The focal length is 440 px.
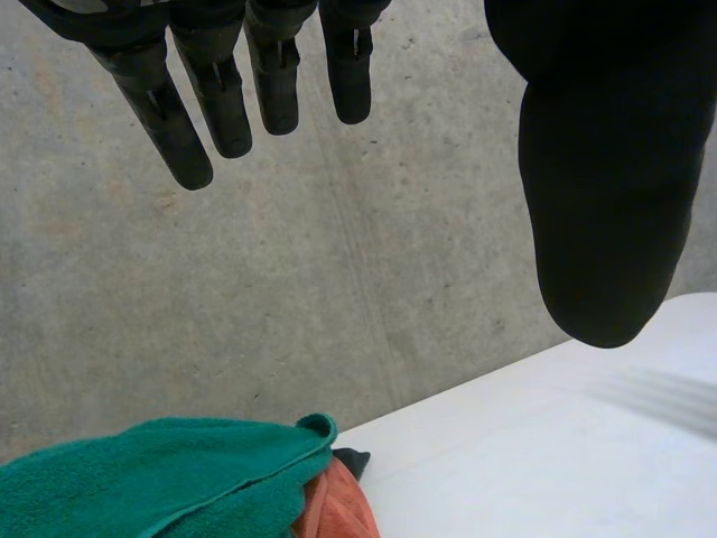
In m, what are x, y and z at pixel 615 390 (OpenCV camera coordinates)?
(0.334, 0.154, 0.569)

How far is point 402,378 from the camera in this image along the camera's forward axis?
0.720 m

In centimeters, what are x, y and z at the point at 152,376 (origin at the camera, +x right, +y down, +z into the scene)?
(-29.1, 14.6, 61.7)

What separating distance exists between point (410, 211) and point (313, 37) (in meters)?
0.309

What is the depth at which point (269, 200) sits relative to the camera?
2.164ft

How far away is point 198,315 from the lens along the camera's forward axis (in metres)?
0.633

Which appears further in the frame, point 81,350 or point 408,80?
point 408,80

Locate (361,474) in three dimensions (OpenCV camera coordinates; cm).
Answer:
(0.2, 25.0, 54.2)

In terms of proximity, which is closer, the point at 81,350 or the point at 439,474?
the point at 439,474

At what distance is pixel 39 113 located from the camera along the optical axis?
1.888ft

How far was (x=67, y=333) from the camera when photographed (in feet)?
1.927

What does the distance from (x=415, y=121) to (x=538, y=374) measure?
1.488 feet

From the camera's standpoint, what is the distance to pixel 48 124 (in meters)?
0.579

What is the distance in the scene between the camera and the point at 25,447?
0.575 m

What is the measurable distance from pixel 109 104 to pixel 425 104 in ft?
1.552

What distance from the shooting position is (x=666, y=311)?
2.672ft

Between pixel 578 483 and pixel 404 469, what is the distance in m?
0.194

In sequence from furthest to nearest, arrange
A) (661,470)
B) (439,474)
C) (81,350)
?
(81,350)
(439,474)
(661,470)

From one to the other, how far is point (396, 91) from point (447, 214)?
21.8 cm

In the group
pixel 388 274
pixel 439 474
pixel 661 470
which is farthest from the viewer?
pixel 388 274

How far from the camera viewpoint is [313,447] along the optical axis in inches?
17.23

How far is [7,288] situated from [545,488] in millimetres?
681
